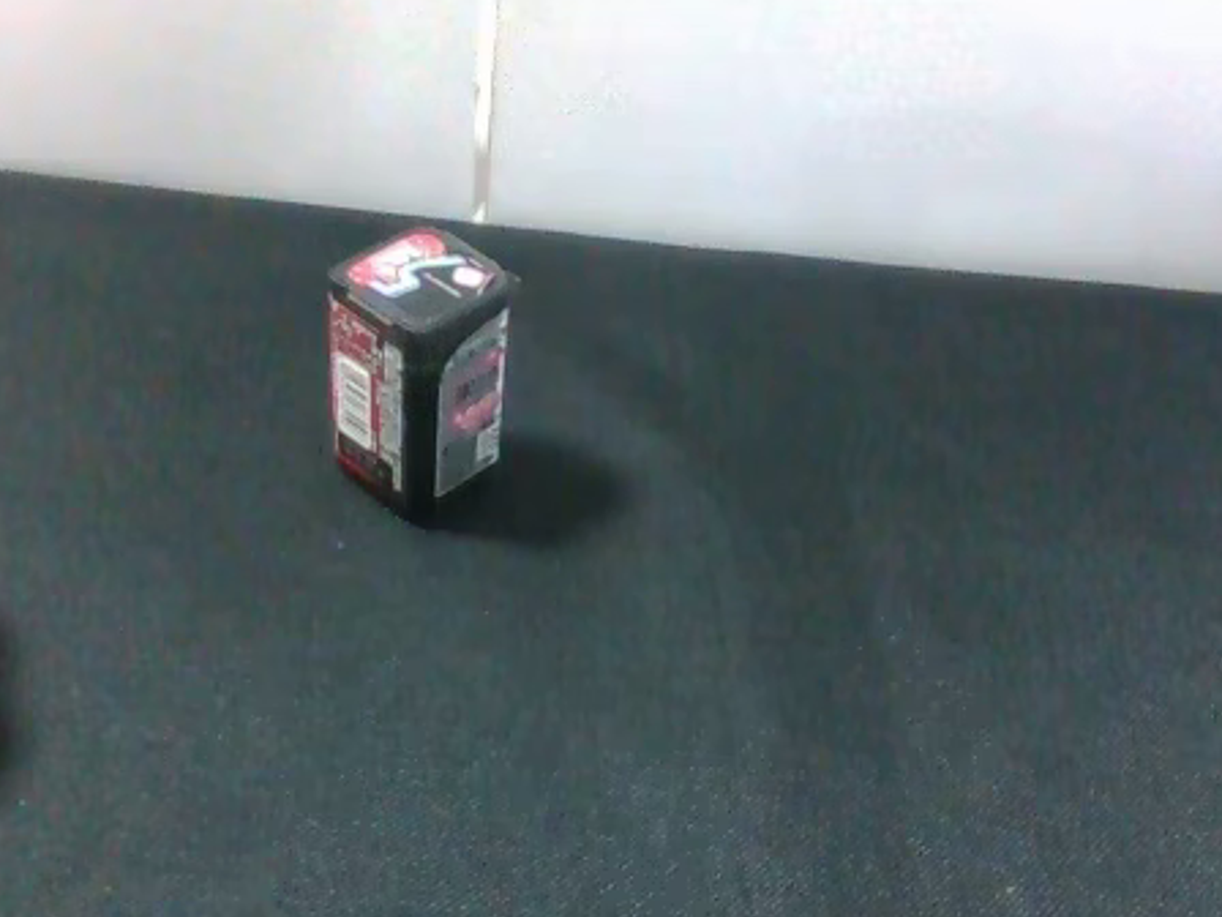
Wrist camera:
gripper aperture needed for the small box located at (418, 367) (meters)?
0.053 m.

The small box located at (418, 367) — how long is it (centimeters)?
8.8 cm.

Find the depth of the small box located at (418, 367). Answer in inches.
19.2 in.

